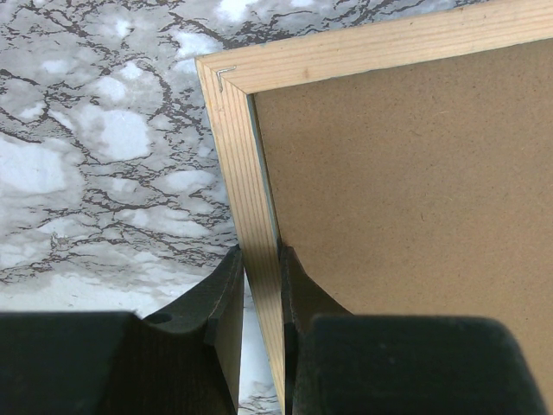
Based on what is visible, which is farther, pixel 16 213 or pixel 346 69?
pixel 16 213

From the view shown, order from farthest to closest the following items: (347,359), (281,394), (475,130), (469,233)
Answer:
(281,394)
(469,233)
(475,130)
(347,359)

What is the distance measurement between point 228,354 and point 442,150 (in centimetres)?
12.1

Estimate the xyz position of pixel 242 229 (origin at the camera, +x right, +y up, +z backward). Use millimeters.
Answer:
(-16, -8, -146)

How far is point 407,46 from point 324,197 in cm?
6.8

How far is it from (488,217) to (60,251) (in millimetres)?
205

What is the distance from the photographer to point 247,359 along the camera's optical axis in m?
0.19

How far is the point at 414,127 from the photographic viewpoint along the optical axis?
14.2cm

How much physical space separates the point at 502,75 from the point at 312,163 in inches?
3.27

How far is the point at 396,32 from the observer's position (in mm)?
110

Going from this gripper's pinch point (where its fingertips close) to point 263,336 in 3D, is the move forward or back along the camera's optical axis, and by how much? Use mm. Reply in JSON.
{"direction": "forward", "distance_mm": 20}

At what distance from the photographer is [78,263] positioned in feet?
0.53

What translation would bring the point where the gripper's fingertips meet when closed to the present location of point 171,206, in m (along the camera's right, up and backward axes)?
(-0.042, 0.021, -0.003)

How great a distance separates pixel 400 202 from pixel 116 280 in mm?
142

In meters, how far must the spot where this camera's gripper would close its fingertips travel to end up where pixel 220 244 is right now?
0.02

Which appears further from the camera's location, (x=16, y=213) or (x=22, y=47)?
(x=16, y=213)

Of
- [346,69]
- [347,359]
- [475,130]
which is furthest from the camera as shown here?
[475,130]

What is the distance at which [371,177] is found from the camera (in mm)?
151

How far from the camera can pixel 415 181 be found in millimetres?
152

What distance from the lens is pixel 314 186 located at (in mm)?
152

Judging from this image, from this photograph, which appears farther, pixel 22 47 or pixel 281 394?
pixel 281 394

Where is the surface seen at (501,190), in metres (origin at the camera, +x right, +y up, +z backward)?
(0.102, 0.010, -0.154)

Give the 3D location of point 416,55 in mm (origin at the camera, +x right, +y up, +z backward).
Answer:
(46, 53, -114)

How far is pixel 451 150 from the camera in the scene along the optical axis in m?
0.15

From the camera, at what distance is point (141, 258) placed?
0.16 m

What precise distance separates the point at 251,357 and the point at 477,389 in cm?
17.4

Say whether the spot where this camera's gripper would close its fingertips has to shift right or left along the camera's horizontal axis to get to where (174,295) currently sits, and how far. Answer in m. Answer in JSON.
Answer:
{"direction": "left", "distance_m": 0.046}
